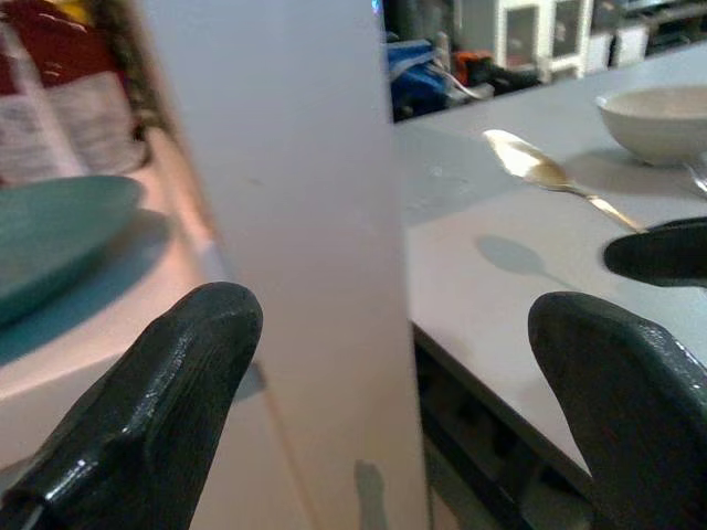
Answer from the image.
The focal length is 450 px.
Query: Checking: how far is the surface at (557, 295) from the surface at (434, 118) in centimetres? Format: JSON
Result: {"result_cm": 78.0}
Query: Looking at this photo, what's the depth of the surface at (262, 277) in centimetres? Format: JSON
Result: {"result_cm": 21.3}
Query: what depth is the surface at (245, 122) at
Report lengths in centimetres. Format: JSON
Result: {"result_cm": 18.1}
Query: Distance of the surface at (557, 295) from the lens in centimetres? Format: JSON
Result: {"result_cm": 9.4}
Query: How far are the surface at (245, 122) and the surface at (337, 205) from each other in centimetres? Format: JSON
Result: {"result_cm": 5.8}
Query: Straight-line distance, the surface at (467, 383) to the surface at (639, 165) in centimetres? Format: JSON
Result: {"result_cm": 38.7}
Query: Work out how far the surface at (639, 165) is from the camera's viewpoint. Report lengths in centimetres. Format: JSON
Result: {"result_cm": 50.2}
